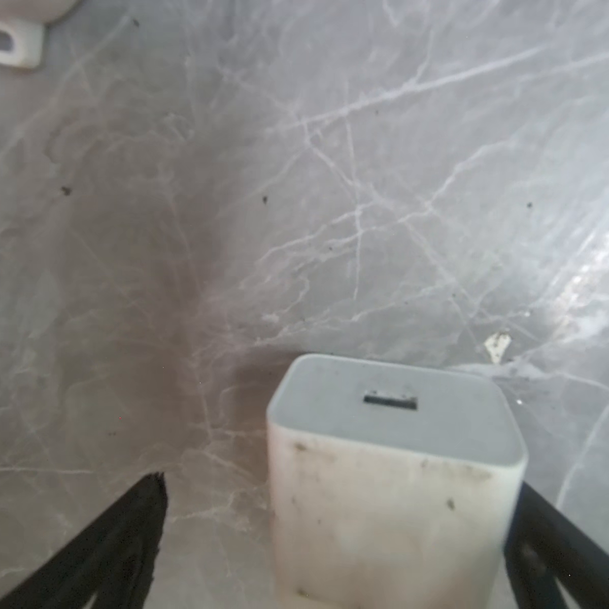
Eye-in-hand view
(1) Would you say the white charger block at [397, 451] is left or right of the gripper?
[A] left
[B] right
Solution: B
